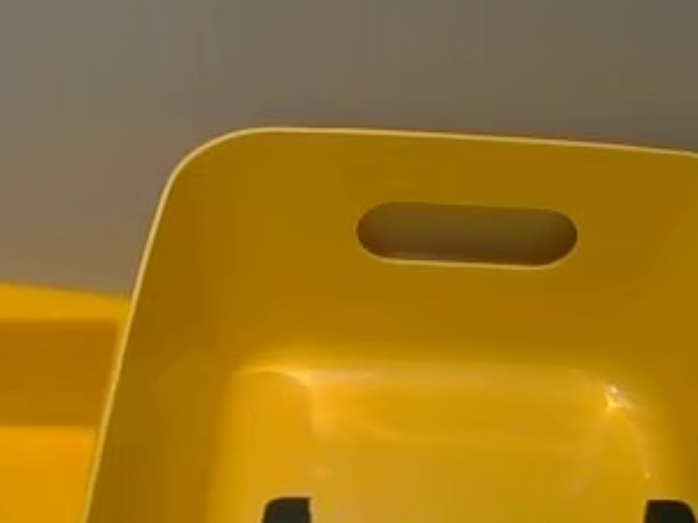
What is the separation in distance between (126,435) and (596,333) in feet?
0.669

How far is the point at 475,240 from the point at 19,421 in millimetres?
188

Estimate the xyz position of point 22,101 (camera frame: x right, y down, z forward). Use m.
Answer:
(-0.104, -0.050, 0.306)

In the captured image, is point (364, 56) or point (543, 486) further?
point (543, 486)

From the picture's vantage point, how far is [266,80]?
0.977 ft

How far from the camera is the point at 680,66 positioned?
0.288 m

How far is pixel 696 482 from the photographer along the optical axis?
0.336 meters

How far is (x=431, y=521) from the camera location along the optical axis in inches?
13.42

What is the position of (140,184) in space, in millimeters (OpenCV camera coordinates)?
(-73, -26, 333)

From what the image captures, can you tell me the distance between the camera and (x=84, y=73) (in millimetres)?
298

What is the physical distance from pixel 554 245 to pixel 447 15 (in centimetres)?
11.0

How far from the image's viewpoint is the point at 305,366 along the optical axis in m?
0.380

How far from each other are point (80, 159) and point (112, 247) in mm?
44

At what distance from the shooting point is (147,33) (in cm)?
28.6

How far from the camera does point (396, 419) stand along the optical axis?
14.54 inches

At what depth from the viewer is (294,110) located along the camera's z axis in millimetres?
306

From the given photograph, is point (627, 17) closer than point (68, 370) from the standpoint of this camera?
Yes

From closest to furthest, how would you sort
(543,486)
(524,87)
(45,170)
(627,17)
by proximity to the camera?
(627,17), (524,87), (45,170), (543,486)

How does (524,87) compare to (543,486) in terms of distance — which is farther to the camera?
(543,486)

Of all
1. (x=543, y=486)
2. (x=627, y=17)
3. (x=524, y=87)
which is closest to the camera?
(x=627, y=17)

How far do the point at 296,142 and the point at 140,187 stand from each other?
0.208 ft

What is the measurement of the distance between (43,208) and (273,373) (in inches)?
4.26

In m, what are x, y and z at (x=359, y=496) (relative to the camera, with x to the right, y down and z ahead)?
(0.004, 0.091, 0.347)
